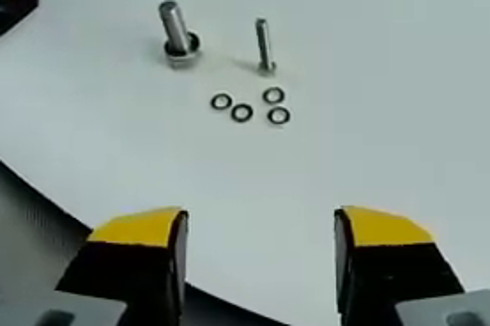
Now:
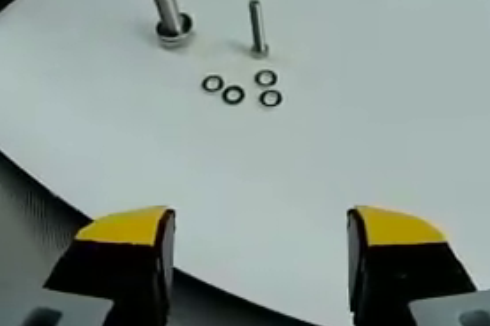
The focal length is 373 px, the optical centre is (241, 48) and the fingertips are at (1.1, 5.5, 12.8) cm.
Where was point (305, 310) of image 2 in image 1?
[313, 324]
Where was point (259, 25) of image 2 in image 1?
[266, 43]
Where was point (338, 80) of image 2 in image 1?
[344, 97]
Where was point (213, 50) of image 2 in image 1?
[221, 69]
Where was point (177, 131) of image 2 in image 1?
[186, 149]
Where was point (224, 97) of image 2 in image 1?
[232, 115]
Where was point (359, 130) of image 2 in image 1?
[365, 145]
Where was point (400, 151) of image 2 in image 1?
[404, 164]
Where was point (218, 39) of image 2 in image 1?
[226, 58]
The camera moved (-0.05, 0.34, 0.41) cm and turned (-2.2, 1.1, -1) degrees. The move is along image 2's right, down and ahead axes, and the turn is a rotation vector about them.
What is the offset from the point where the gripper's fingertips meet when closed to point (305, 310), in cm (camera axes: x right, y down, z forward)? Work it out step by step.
Same point in image 1: (313, 324)
Lens distortion: too large to triangulate
Estimated depth ≈ 19.3 cm
Right of the camera ≈ 4.1 cm
Down from the camera ≈ 16.9 cm
Offset = (right, down, depth) - fingertips = (4.1, 16.9, 19.3) - (1.1, 5.5, 12.8) = (3.0, 11.4, 6.5) cm
Is that point where the fingertips would close? no
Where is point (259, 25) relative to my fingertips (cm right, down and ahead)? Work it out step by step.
Same point in image 1: (266, 43)
Lens distortion: small
Without the rotation = (266, 43) rotated by (2.2, -1.1, 1) degrees = (259, 29)
Shift in y = 29 - 25 = 4 px, too small to triangulate
Estimated depth ≈ 32.4 cm
Right of the camera = (x - centre x) · depth / focal length = (259 - 241) · 32.4 / 373 = 1.6 cm
Down from the camera = (y - centre y) · depth / focal length = (25 - 48) · 32.4 / 373 = -2.0 cm
Offset = (right, down, depth) - fingertips = (1.6, -2.0, 32.4) - (1.1, 5.5, 12.8) = (0.5, -7.5, 19.6) cm
Is that point where the fingertips would close? no
